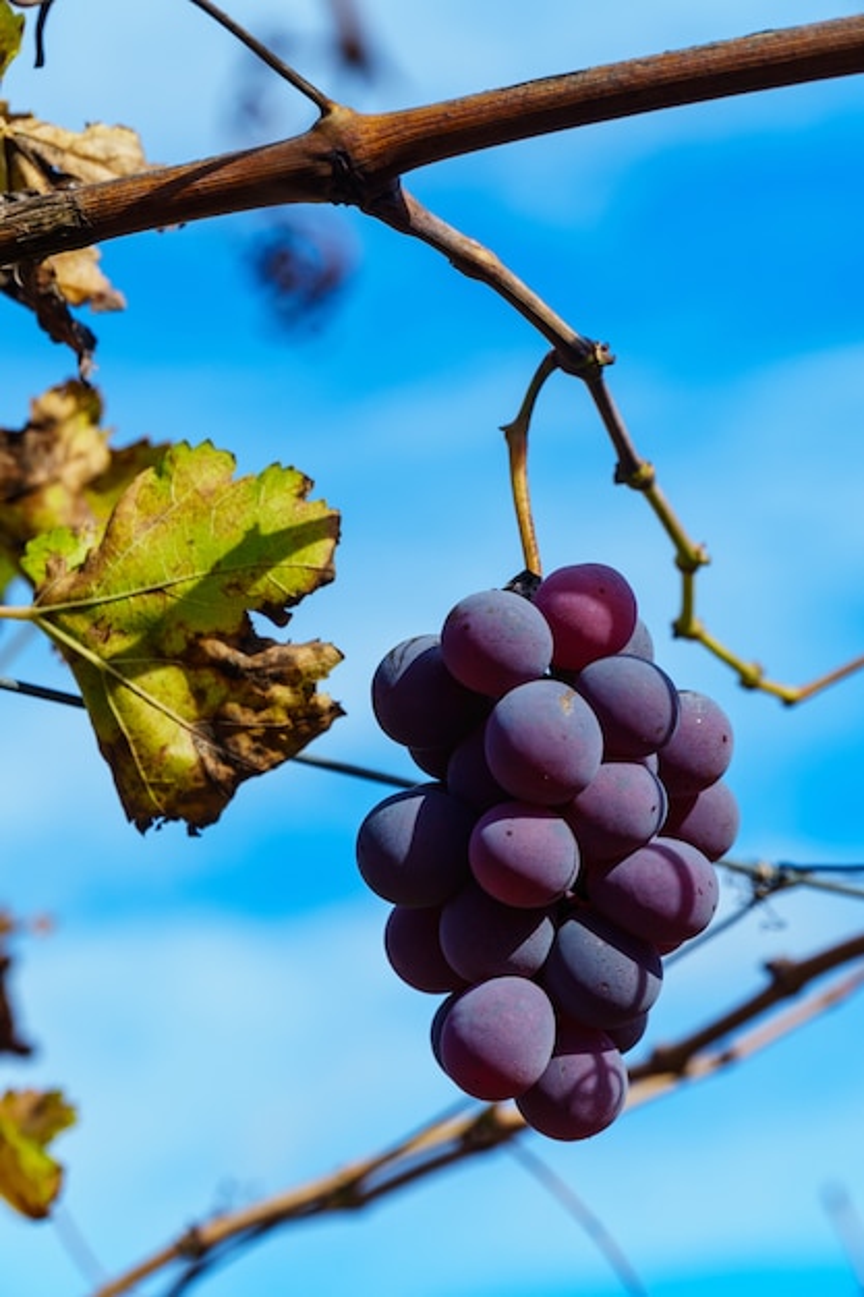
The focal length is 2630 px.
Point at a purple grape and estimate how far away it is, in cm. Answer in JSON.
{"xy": [657, 891], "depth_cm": 45.6}
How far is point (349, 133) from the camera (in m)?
0.444
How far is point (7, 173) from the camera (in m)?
0.601
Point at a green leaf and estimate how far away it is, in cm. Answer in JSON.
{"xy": [193, 630], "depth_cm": 52.3}
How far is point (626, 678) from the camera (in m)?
0.460
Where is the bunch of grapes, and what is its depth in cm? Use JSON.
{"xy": [543, 838], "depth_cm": 44.8}
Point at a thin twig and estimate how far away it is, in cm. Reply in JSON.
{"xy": [523, 465], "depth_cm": 50.0}
